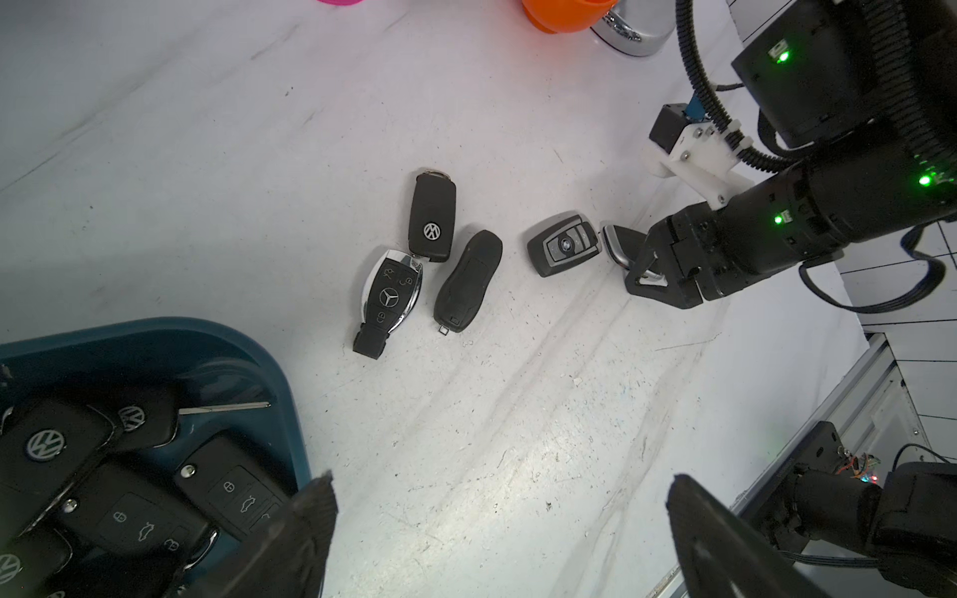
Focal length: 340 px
Along the approach direction, how far is the dark rounded car key at (x=563, y=245) past the fingertips (millimetres)? Format: JSON -> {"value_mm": 213}
Would you say the dark rounded car key at (x=563, y=245) is left or right of the gripper? Format: JSON -> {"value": "right"}
